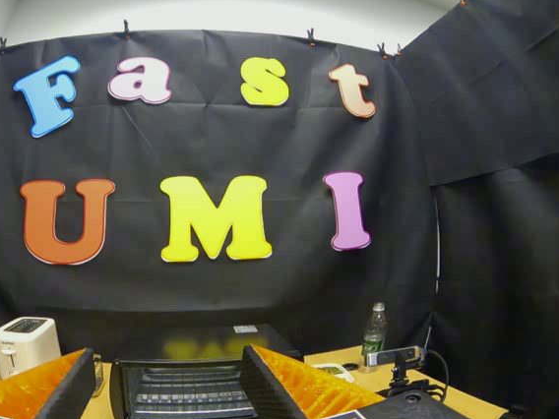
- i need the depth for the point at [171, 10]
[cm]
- 112.7 centimeters.
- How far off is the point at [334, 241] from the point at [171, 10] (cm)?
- 131.5 centimeters.
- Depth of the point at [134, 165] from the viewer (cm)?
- 88.2 centimeters.
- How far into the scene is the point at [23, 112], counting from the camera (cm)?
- 77.4 centimeters.
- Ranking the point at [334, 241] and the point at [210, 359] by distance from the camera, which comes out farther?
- The point at [334, 241].
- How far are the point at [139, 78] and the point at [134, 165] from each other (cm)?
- 39.6 centimeters.
